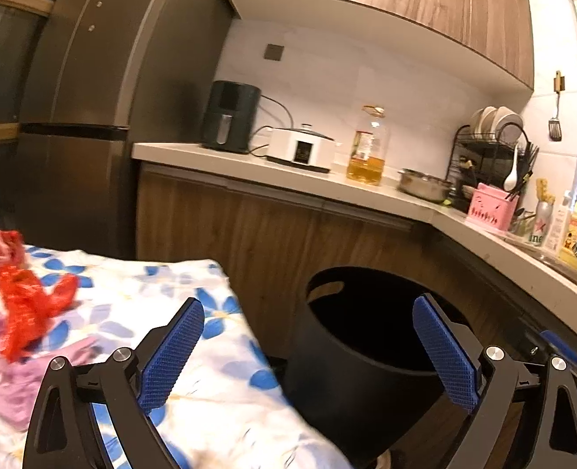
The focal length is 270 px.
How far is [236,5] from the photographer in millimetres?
886

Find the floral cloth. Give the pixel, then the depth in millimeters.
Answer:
[234,411], 198 millimeters

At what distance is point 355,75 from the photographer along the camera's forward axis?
1.12 meters

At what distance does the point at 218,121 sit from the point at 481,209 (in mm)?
1007

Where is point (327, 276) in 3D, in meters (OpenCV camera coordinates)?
(0.052, 0.057, 0.358)

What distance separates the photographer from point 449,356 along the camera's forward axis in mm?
72

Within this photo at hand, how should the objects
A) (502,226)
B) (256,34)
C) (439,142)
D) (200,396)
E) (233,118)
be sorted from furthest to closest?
1. (439,142)
2. (256,34)
3. (233,118)
4. (502,226)
5. (200,396)

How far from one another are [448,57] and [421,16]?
300mm

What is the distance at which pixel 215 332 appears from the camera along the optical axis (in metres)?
0.30

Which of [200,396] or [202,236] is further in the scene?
[202,236]

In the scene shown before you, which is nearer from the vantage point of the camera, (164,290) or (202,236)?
(164,290)

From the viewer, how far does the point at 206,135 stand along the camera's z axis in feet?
3.26

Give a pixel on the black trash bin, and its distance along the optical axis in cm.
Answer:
[347,385], 21.0 cm

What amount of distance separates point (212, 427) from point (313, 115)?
1266 millimetres

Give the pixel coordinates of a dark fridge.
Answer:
[77,124]

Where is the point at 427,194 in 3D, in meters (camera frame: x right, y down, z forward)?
(0.602, -0.174, 1.030)

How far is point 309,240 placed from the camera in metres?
0.80

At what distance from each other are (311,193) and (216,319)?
19.64 inches

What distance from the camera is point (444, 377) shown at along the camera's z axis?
0.07m

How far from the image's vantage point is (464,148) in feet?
3.76
